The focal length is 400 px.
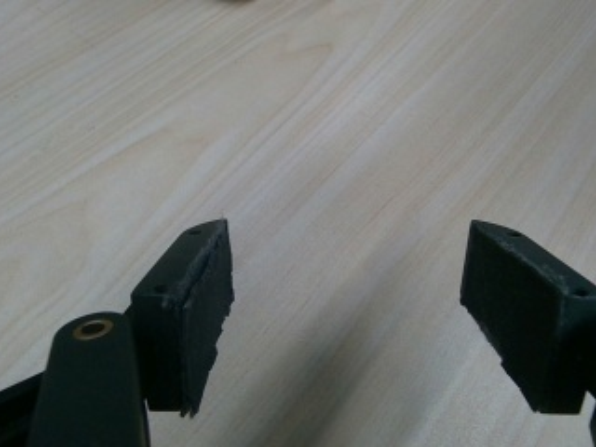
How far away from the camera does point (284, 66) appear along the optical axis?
190 mm

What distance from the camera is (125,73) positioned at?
0.611ft

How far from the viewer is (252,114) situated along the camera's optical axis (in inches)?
6.98

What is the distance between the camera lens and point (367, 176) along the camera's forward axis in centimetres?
16.4

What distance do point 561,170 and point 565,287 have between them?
0.404ft

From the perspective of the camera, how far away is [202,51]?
19.3cm

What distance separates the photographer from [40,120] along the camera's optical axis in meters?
0.174

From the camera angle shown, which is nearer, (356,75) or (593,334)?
(593,334)

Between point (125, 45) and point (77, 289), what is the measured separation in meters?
0.120

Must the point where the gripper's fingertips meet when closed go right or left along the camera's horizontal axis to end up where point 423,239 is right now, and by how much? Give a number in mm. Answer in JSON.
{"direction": "right", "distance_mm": 34}

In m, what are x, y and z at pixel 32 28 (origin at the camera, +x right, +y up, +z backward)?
(-0.129, 0.094, -0.198)

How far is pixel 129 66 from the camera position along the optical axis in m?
0.188

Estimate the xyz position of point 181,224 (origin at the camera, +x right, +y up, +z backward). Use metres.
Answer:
(-0.044, 0.000, -0.154)

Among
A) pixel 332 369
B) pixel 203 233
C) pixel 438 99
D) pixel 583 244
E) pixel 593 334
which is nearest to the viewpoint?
pixel 593 334

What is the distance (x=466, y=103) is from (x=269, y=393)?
5.90 inches

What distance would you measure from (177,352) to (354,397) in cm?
7.8

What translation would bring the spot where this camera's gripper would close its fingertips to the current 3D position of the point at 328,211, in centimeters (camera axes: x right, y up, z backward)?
(-0.2, 1.1, -4.5)

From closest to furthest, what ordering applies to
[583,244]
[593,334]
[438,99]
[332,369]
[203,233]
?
1. [593,334]
2. [203,233]
3. [332,369]
4. [583,244]
5. [438,99]

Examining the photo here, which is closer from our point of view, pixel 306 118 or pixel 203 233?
pixel 203 233

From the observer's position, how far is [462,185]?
0.535ft

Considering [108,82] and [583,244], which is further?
[108,82]

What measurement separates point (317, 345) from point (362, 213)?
5.3cm

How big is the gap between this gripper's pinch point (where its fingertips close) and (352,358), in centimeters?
4.4

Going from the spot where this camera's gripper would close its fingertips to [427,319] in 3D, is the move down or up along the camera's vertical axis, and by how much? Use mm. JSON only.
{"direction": "down", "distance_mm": 27}

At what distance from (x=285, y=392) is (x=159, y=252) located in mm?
67

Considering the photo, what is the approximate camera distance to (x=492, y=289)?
0.291 ft

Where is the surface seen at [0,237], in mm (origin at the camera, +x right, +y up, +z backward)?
(-109, -5, -151)
